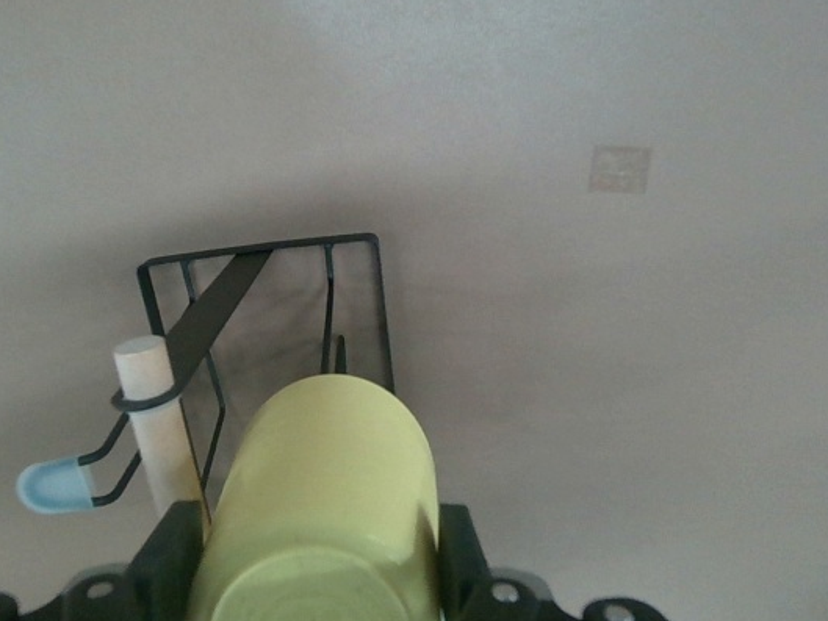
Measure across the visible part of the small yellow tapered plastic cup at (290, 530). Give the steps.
Actual size ~ 5.3 cm
Endpoints: (210, 530), (437, 530)
Size in pixels = 437 - 210 = 227 px
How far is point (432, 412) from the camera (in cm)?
36.1
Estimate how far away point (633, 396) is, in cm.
35.3
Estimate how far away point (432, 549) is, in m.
0.138
